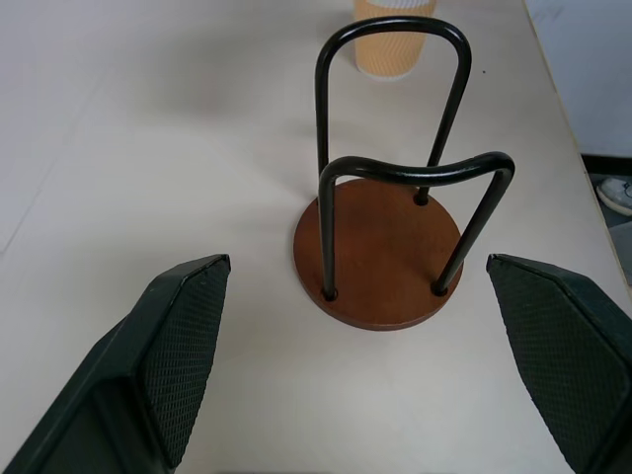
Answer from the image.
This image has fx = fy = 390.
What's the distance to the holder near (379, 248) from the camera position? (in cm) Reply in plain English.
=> In this image, the depth of the holder near (379, 248) is roughly 24.4 cm.
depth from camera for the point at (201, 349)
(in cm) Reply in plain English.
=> The point at (201, 349) appears at a camera distance of 8.3 cm.
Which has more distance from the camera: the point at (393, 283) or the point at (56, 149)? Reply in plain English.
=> Of the two, the point at (56, 149) and the point at (393, 283), the farther is the point at (56, 149).
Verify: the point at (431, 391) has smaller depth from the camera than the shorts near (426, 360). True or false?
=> The camera can't see the shorts from here.
